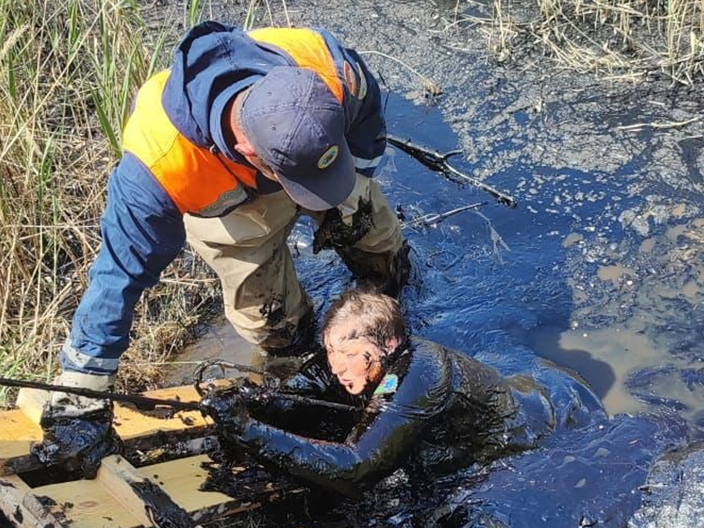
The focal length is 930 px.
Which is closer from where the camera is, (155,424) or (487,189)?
(155,424)

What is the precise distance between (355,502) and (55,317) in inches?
62.2

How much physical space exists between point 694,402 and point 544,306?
2.71ft

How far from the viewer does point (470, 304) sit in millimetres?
4428

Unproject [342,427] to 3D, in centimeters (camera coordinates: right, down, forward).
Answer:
(-4, 62, 351)

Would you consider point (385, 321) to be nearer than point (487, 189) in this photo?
Yes

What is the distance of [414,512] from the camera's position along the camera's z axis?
133 inches

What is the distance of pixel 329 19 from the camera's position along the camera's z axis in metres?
6.46

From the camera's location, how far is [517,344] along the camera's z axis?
4.18 metres

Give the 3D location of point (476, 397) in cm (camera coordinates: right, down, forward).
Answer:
(44, 47, 328)

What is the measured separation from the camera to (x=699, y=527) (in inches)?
120

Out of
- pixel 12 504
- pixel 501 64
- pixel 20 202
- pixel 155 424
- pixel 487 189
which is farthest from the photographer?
pixel 501 64

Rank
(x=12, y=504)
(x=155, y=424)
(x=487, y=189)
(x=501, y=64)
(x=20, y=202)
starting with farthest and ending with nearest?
(x=501, y=64), (x=487, y=189), (x=20, y=202), (x=155, y=424), (x=12, y=504)

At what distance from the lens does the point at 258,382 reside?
3.92 m

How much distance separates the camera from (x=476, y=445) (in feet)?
11.1

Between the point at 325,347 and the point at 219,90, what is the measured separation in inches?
37.8

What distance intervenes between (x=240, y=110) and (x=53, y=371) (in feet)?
5.44

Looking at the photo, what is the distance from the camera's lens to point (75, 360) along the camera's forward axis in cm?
287

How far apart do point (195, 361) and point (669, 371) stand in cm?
208

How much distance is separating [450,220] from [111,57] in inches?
73.5

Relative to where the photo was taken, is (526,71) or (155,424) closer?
(155,424)

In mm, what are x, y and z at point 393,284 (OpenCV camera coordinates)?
(196, 99, 4427)

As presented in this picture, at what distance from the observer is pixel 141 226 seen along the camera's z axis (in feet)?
9.50
